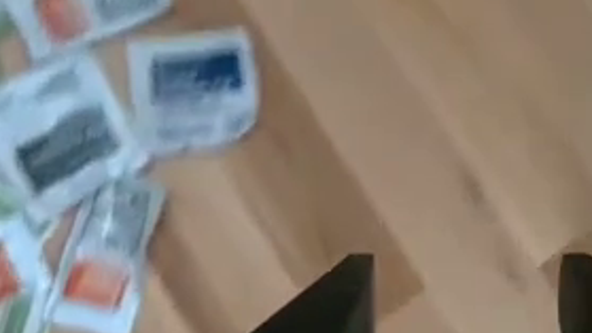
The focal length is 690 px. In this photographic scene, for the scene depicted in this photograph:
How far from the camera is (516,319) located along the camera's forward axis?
0.279 meters

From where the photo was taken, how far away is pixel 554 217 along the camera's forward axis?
0.285 meters

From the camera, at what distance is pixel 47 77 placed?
0.969 ft

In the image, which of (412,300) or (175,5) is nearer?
(412,300)

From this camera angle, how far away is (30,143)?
290mm

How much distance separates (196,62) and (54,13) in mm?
61

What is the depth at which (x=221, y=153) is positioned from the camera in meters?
0.292

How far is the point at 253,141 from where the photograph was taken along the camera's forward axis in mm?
292

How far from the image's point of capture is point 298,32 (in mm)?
300

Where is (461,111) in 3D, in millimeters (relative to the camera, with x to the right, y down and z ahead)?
(73, -24, 294)

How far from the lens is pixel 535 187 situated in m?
0.288

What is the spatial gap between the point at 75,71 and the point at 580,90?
0.216 m

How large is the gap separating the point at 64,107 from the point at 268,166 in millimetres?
84

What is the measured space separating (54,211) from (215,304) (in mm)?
73

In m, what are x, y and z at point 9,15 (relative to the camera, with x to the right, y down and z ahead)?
(-0.115, -0.062, 0.300)

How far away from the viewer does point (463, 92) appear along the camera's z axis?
11.62 inches

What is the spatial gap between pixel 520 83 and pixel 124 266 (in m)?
0.184

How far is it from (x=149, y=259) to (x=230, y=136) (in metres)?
0.058

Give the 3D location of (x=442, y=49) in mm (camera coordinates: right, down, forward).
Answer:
(65, -52, 298)
